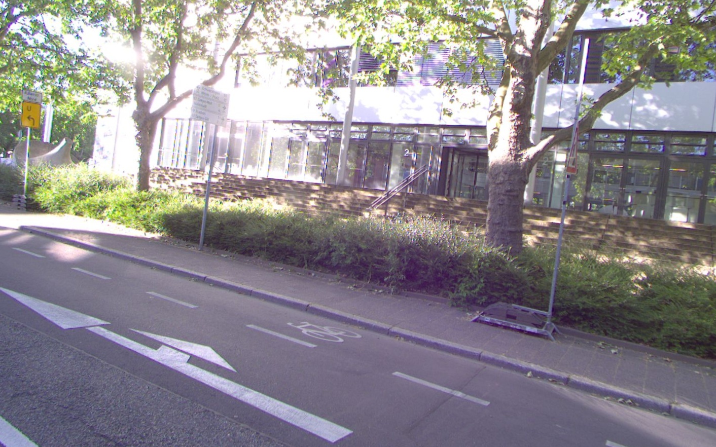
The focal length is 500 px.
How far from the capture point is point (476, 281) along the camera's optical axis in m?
8.28

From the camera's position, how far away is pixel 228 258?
427 inches

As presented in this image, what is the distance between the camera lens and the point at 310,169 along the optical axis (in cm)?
3041

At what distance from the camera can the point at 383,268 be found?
9.13 meters

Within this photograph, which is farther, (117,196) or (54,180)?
(54,180)

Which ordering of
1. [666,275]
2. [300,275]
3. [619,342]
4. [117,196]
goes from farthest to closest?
[117,196]
[300,275]
[666,275]
[619,342]

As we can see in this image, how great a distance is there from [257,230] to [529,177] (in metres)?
5.71

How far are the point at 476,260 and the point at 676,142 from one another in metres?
18.5

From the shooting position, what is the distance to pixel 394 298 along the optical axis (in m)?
8.65

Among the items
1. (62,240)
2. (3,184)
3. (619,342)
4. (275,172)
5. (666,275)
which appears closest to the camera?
(619,342)

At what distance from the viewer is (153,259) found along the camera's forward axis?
9.77 m

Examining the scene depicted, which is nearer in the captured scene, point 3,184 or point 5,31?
point 3,184

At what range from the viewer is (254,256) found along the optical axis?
1084cm

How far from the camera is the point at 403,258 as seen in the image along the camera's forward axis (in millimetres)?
9024

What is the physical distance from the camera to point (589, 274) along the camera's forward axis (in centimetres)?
800

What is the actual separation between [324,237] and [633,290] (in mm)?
5548

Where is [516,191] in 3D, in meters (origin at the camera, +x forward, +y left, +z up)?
(8.58, -2.71, 0.53)

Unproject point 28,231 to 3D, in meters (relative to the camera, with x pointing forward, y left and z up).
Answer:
(11.68, 7.76, -0.18)

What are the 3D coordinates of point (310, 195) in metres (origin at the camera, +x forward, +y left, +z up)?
(19.71, 1.90, 1.07)

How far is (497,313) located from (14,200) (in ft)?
53.8

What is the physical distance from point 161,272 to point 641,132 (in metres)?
17.5

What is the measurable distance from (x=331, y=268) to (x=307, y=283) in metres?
0.85

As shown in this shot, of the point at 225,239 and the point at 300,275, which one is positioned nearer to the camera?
the point at 300,275
